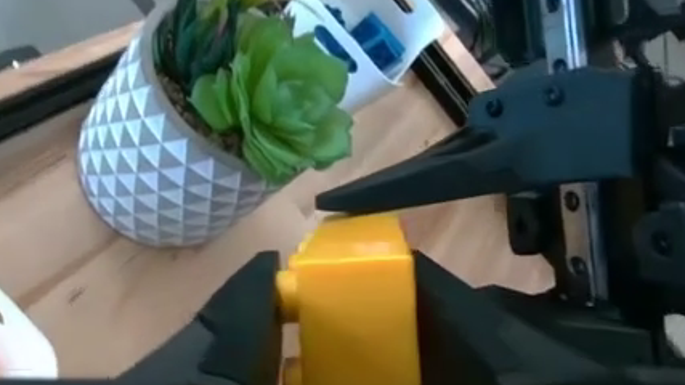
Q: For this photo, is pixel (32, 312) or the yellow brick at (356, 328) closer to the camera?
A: The yellow brick at (356, 328).
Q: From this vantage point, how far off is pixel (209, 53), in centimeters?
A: 25.9 cm.
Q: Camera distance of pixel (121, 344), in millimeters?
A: 315 mm.
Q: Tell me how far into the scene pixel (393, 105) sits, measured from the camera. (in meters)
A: 0.644 m.
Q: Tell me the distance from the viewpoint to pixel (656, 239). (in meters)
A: 0.159 m.
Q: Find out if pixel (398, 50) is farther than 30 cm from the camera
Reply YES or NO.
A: YES.
